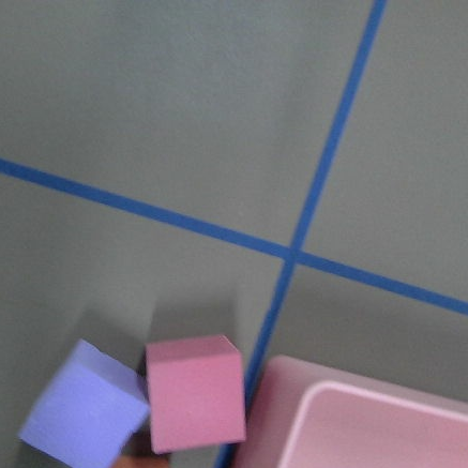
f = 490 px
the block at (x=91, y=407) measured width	6.1 cm
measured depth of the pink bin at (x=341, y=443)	39.0 cm
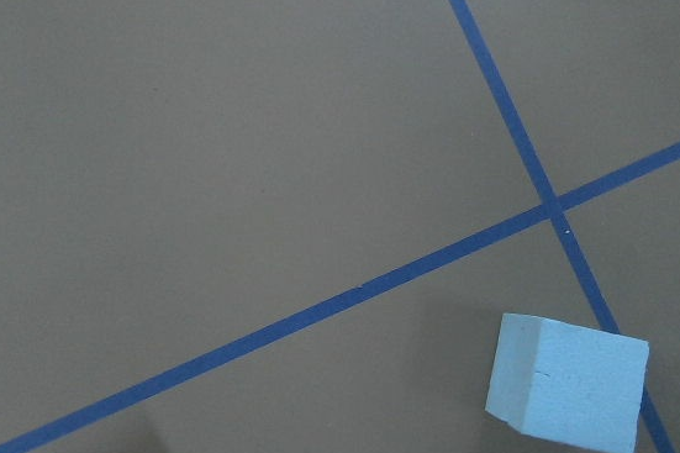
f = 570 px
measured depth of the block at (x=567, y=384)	29.0 cm
